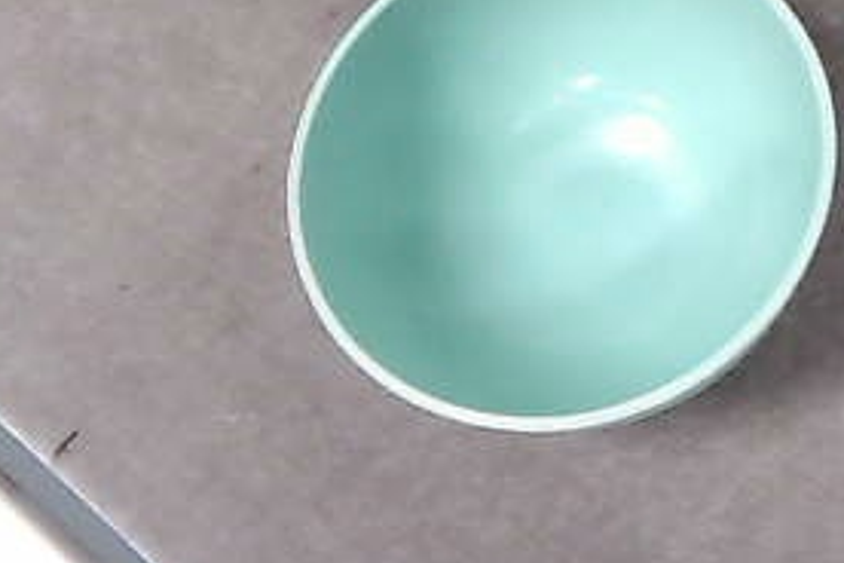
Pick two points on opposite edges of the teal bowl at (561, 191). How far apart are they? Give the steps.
Actual span ≈ 12.2 cm
Edge pixels: (292, 172), (833, 172)
Span in pixels = 833 - 292 = 541 px
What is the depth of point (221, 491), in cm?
35.8
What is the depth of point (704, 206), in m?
0.340
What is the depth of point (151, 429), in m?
0.370
